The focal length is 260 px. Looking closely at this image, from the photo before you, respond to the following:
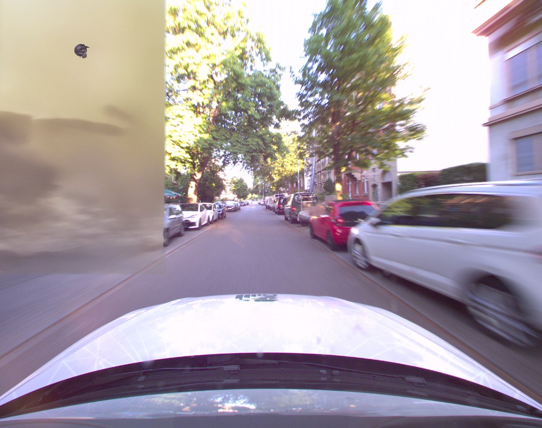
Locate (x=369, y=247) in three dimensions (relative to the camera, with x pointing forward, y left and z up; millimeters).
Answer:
(5197, -1903, -624)

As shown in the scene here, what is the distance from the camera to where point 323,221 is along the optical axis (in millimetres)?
8381

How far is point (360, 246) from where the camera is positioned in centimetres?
570

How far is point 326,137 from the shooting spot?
1457 cm

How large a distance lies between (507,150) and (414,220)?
1277 centimetres

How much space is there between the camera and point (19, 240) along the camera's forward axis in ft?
26.4

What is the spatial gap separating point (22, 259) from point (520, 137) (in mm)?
19256

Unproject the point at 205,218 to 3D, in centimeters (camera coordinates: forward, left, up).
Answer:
(1561, 408, -23)

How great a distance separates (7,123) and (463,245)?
34.0ft

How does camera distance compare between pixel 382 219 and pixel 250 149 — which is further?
pixel 250 149

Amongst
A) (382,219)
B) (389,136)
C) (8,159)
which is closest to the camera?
(382,219)

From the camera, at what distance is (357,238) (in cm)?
572

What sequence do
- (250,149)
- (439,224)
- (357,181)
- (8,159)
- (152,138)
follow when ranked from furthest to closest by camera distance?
(357,181), (250,149), (152,138), (8,159), (439,224)

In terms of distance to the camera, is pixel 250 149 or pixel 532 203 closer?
pixel 532 203

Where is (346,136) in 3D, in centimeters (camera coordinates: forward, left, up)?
(1217, -351, 361)

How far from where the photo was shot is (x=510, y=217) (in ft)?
9.39

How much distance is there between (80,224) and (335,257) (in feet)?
38.4

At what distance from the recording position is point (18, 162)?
8.80 metres

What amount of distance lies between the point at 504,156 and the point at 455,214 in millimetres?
13261

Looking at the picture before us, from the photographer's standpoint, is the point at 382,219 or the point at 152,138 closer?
the point at 382,219

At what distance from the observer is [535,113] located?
1142cm

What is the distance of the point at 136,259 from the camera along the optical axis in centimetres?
667

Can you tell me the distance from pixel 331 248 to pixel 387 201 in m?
3.10
